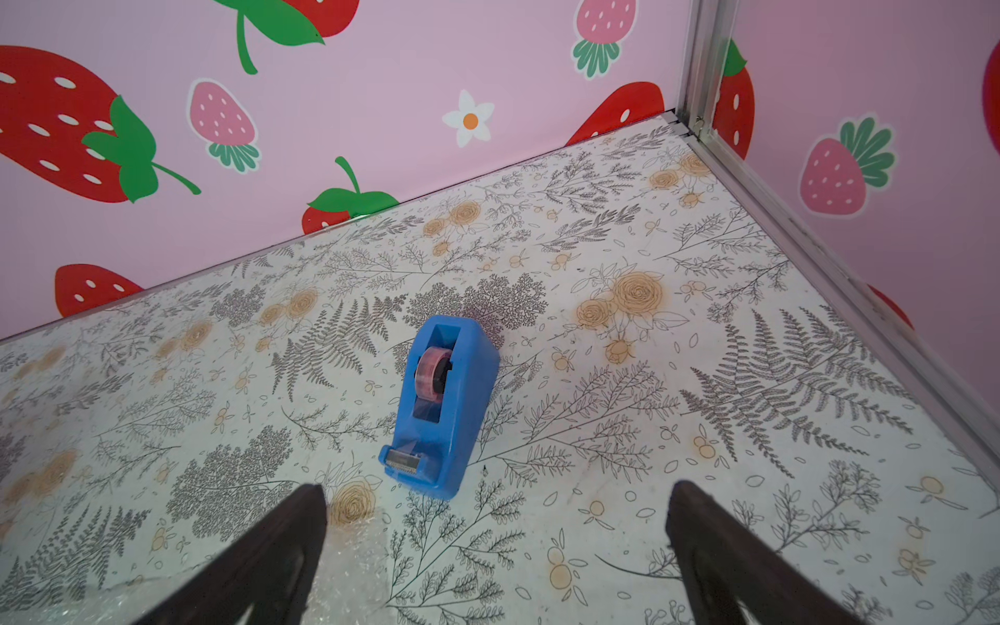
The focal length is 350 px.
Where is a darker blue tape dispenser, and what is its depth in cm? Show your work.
Pixel: (453, 361)
Edges: (401, 392), (483, 417)
Span in pixels = √((483 - 401)² + (417 - 392)²) = 86 px
True span ≈ 6.5 cm
Distance from the camera = focal length · true span / span in pixels = 350 · 6.5 / 86 = 26.5 cm
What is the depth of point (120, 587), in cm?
27.8
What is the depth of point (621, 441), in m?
0.242
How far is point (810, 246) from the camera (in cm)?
29.5
